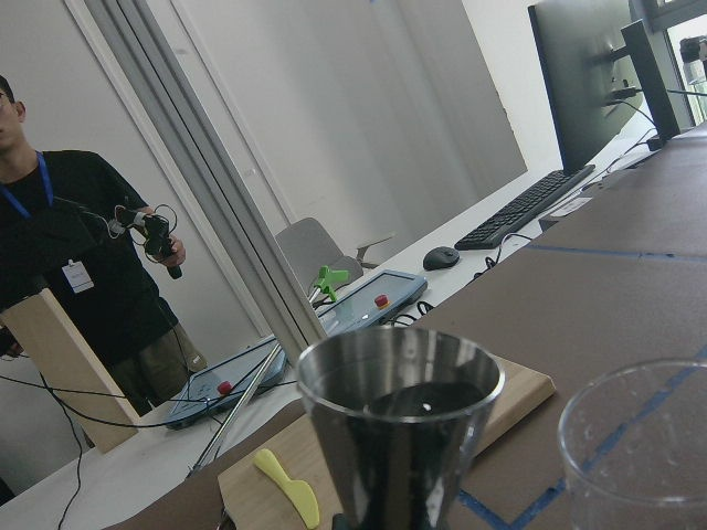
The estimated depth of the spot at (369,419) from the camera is 16 cm.
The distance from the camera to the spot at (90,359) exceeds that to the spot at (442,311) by 40 cm.
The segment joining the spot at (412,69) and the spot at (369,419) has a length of 257 cm.
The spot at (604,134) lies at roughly 106 cm from the camera.
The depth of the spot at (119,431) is 120 cm.
